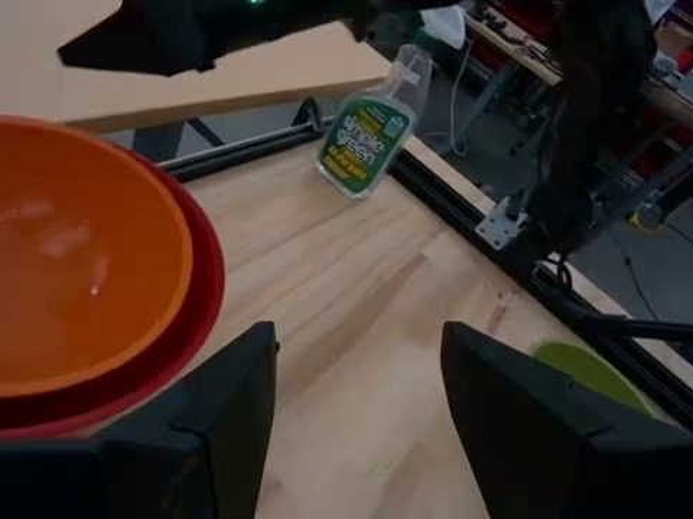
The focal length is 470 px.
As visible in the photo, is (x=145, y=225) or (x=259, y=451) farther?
(x=145, y=225)

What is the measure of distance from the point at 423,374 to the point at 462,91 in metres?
4.598

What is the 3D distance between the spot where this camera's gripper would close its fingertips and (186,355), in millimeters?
216

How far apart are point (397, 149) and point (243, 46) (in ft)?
1.202

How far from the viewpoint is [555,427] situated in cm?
6.6

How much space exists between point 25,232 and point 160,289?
127 millimetres

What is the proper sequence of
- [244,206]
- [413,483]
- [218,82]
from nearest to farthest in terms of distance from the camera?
[413,483] → [244,206] → [218,82]

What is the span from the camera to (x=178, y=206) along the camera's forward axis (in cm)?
37.7

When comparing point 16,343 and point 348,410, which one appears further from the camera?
point 348,410

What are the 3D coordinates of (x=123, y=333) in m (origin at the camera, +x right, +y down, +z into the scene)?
(-0.170, 0.057, 0.346)

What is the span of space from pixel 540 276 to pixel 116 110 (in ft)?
2.278

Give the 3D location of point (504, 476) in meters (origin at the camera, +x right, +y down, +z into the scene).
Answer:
(0.027, 0.037, 0.079)

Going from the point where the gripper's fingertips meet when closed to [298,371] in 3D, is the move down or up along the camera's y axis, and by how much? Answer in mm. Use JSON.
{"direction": "down", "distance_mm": 92}

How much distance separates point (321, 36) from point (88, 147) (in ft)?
2.673

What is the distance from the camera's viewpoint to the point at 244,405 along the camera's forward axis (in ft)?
0.246

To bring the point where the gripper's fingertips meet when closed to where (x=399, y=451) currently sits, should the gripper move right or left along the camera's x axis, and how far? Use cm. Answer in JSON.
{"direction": "right", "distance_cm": 4.7}

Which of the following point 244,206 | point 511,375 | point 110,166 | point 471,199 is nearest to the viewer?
point 511,375

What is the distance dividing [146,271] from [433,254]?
476 mm

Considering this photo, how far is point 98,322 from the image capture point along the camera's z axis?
367 millimetres

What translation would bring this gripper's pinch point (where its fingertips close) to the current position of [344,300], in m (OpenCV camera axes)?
(-0.008, 0.030, 0.459)

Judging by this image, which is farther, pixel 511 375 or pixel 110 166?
pixel 110 166

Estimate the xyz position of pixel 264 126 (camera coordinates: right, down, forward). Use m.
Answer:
(-0.132, -0.215, 0.748)

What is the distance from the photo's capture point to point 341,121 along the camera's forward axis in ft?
2.250

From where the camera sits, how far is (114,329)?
35.5 cm

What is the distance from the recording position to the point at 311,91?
0.846 meters

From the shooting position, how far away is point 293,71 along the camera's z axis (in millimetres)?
853

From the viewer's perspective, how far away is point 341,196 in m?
0.723
